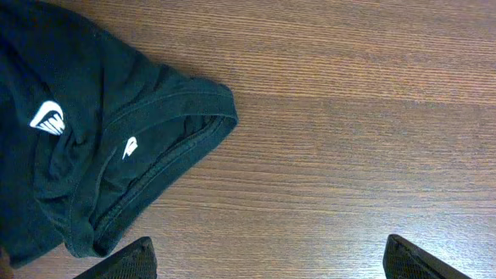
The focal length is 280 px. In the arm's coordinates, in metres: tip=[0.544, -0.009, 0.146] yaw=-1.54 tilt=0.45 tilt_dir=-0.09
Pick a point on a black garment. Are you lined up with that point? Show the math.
Black garment: pixel (112, 122)
Going straight down, the gripper lands at: (261, 190)
Error right in the image: about -0.112 m
Error up in the image: about 0.055 m
Image right, in the arm's axes = (cos(yaw), sin(yaw)) = (cos(-1.54), sin(-1.54)) = (0.031, -1.000)
Image up, in the arm's axes = (-sin(yaw), cos(yaw)) = (1.000, 0.031)
Move = error right * image right + error up * image up = -0.112 * (0.031, -1.000) + 0.055 * (1.000, 0.031) = (0.052, 0.114) m
Target = tip + move = (0.544, -0.009) + (0.052, 0.114) = (0.596, 0.105) m
Distance to move = sqrt(0.052^2 + 0.114^2) = 0.125 m
Lined up (within 0.02 m)? 0.125 >= 0.02, so no
